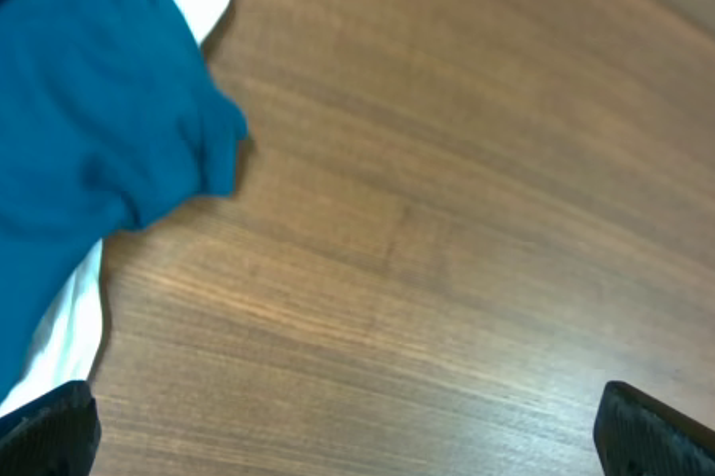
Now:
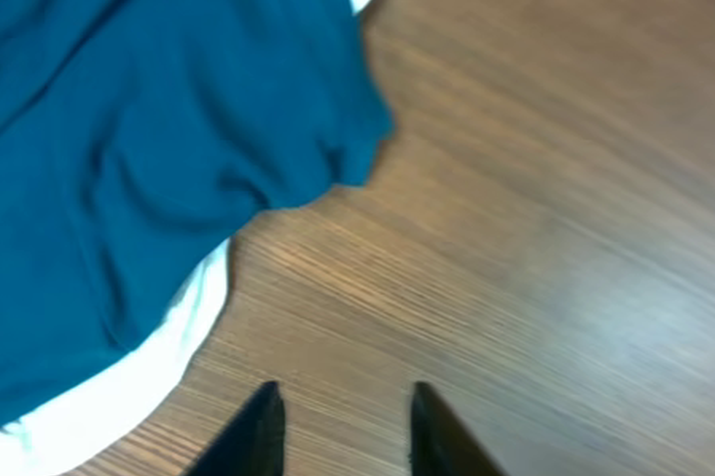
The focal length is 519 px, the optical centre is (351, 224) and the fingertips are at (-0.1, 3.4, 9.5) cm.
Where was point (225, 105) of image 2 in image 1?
[81, 108]
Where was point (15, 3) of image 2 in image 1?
out of view
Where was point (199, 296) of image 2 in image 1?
[70, 338]
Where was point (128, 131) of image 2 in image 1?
out of view
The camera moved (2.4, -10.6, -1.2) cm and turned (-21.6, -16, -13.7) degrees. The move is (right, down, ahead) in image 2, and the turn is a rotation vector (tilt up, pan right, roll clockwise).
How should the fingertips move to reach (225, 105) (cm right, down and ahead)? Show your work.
Same point in image 1: (81, 108)
Lens distortion: small
With the camera's turn undone = (81, 108) rotated by (21.6, 16, 13.7) degrees = (274, -156)
Disparity in y = -156 - 105 = -261 px
Pixels from centre = -156 - 224 = -380 px
Depth = (focal length × move down - pixels from centre × move ahead) / disparity = (519 × (-10.6) - (-380) × (-1.2)) / (-261) = (-5501.4 - 456) / (-261) = -5957.4 / (-261) = 22.8 cm
Right of the camera = (x - centre x) × depth / focal length = (225 - 351) × 22.8 / 519 = -5.5 cm
Down from the camera = (y - centre y) × depth / focal length = (105 - 224) × 22.8 / 519 = -5.2 cm
From the fingertips = (right, down, depth) - fingertips = (-5.5, -5.2, 22.8) - (-0.1, 3.4, 9.5) = (-5.4, -8.6, 13.3) cm
Between the fingers? no
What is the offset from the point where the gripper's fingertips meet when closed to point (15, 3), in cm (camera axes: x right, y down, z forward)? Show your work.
Same point in image 1: out of view, so can't triangulate
Depth by eye ≈ 22.5 cm
Right of the camera ≈ -14.8 cm
Down from the camera ≈ -9.7 cm
From the fingertips = (right, down, depth) - fingertips = (-14.8, -9.7, 22.5) - (-0.1, 3.4, 9.5) = (-14.7, -13.1, 13.0) cm
Between the fingers? no
